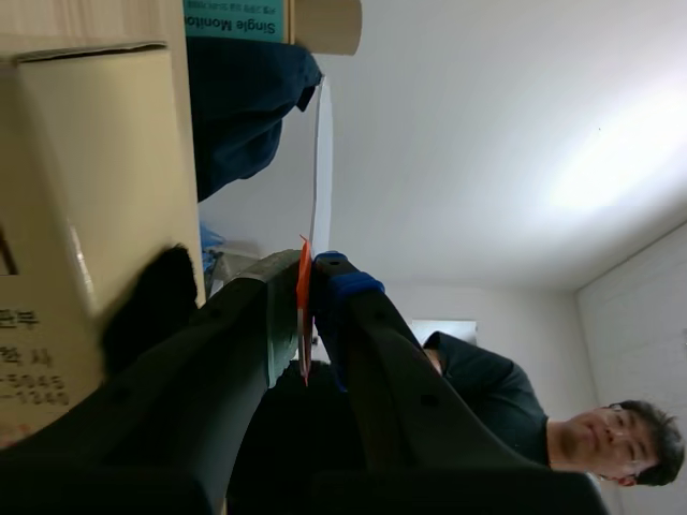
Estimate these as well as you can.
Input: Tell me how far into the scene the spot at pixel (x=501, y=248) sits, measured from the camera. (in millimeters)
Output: 1977 millimeters
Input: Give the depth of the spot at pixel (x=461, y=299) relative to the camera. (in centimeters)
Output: 245.0 centimeters
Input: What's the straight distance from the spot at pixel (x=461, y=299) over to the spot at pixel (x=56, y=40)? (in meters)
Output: 2.378 meters
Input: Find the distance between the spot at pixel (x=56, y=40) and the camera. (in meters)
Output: 0.256 meters
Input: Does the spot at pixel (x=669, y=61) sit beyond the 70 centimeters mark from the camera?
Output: yes
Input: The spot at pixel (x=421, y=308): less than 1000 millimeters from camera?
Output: no
